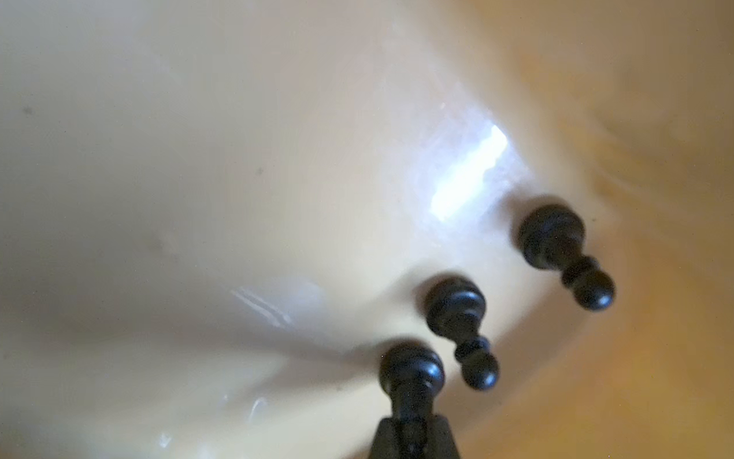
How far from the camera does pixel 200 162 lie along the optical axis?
0.08 meters

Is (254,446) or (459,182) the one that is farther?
(254,446)

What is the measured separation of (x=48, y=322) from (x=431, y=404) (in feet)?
0.29

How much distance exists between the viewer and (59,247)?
8.4 cm

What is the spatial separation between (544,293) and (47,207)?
0.366 feet

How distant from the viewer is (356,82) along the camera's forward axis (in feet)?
0.23

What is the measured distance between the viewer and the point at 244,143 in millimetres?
76

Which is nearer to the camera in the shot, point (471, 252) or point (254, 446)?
point (471, 252)

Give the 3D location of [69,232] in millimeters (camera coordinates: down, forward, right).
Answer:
(0, 83, -57)

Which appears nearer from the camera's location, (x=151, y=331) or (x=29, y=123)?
(x=29, y=123)

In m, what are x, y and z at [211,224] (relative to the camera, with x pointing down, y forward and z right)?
(-0.001, 0.084, -0.031)

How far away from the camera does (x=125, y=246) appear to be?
0.09 meters

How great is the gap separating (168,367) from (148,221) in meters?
0.04

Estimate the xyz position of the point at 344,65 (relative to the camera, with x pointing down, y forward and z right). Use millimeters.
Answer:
(-27, 69, -3)

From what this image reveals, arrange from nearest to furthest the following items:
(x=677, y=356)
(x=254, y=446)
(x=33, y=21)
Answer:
(x=33, y=21) → (x=677, y=356) → (x=254, y=446)

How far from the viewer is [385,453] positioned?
0.08 metres

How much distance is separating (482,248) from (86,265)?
0.09m

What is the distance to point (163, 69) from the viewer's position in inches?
2.70

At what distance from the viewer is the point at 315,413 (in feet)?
0.39

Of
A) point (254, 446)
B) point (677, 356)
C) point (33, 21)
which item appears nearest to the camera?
point (33, 21)

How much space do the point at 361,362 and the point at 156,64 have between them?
79 mm

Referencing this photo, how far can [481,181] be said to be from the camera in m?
0.08

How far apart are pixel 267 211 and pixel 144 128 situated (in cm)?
2.5
